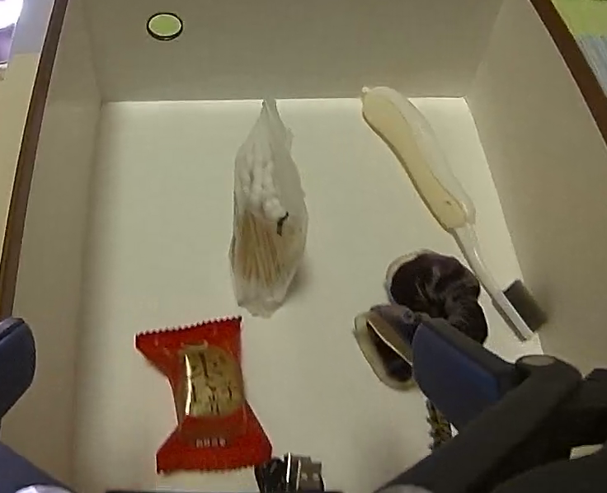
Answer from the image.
distance camera pixel <407, 93>
a: 0.39 m
b: 0.63 m
a
What's the depth to pixel <135, 171>?
a: 0.34 m
b: 0.20 m
a
I'd like to know the distance between pixel <135, 171> and pixel <407, 93>.
a: 0.18 m
b: 0.11 m
a
